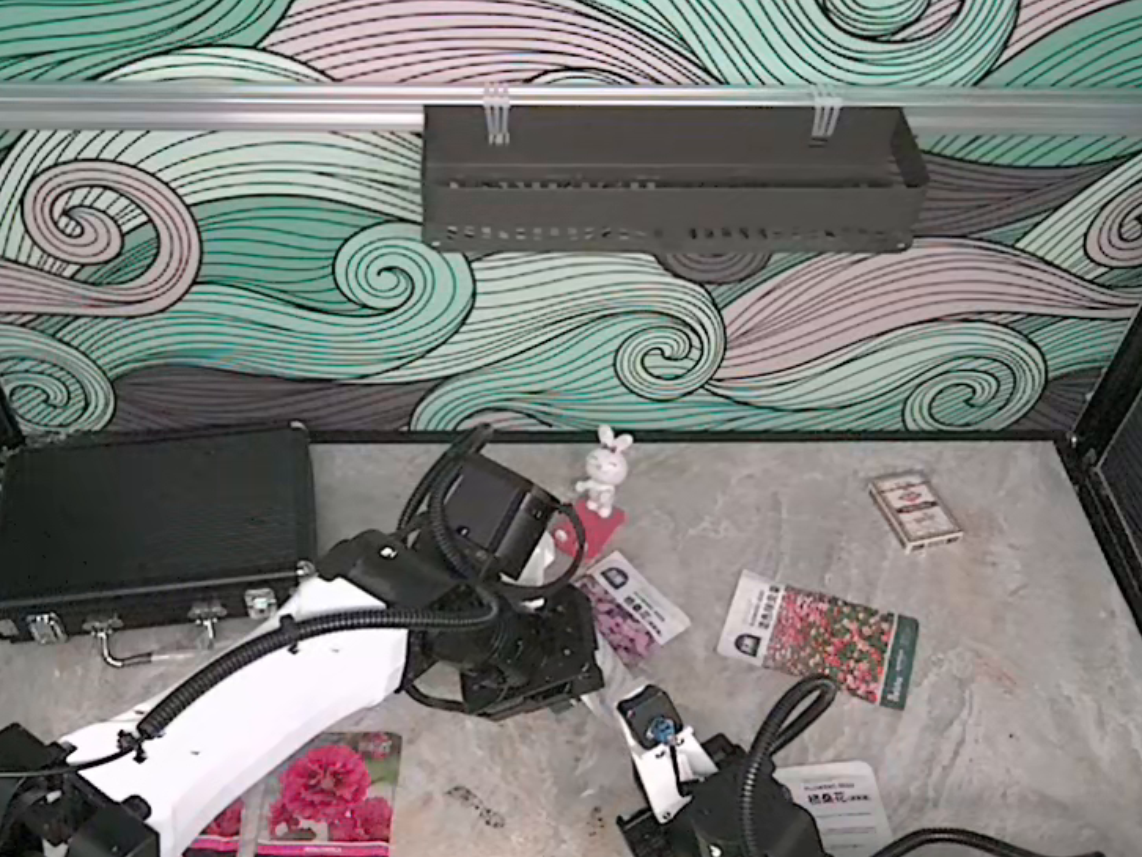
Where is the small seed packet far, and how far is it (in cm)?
(917, 516), 114.5 cm
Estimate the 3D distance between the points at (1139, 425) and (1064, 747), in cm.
40.5
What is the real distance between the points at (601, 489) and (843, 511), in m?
0.25
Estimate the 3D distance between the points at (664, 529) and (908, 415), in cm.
32.7
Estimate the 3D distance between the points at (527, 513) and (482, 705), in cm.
16.0
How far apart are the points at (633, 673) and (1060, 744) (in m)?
0.38
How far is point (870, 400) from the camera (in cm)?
124.6
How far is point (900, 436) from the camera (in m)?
1.28
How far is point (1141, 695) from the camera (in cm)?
103.3
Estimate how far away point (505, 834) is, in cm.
94.1
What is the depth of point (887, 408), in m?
1.26
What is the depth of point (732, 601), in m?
1.09
